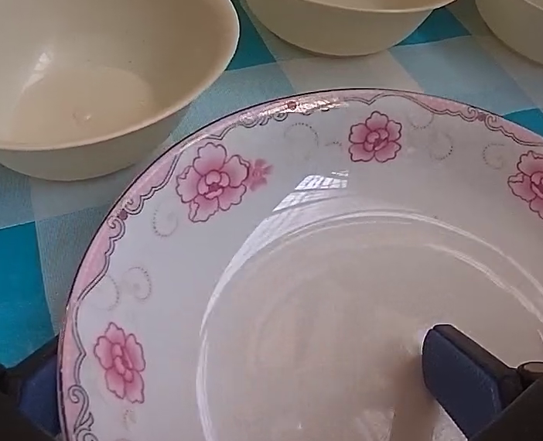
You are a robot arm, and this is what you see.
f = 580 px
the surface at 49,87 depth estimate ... 21.5 centimetres
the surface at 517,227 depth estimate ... 17.6 centimetres
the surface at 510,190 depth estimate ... 17.7 centimetres
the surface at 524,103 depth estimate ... 25.4 centimetres
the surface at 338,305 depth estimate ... 16.5 centimetres
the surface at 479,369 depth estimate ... 11.6 centimetres
